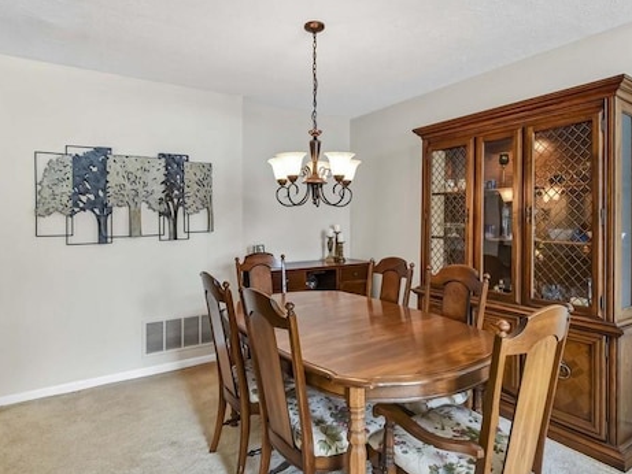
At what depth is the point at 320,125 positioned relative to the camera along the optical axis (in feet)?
15.5

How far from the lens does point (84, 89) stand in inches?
123

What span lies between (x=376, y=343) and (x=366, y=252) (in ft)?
9.21

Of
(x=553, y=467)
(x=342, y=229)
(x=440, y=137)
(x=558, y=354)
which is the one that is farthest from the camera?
(x=342, y=229)

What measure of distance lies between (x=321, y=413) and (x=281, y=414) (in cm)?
23

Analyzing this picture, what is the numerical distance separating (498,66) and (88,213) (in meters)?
3.41

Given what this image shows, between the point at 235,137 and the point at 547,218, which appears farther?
the point at 235,137

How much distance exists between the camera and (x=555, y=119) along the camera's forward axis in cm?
257

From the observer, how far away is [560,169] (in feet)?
8.56

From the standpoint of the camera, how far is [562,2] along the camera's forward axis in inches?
89.7

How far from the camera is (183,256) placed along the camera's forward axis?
11.9 ft

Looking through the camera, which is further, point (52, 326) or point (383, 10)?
point (52, 326)

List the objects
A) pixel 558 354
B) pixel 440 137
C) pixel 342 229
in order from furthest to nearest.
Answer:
pixel 342 229, pixel 440 137, pixel 558 354

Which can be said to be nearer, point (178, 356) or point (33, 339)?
point (33, 339)

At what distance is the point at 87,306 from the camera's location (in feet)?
10.5

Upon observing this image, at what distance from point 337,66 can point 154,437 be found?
288 cm

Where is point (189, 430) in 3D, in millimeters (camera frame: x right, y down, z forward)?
(-802, 1224, 2563)

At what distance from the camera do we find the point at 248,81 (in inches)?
136

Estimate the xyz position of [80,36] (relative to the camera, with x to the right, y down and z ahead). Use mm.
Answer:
(-1525, -1296, 2550)

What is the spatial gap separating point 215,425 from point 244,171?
2522mm

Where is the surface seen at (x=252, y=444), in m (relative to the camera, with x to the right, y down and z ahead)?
(-0.38, 1.22, 2.41)

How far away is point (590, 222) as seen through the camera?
2464mm

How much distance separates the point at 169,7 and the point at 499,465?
2.62 meters
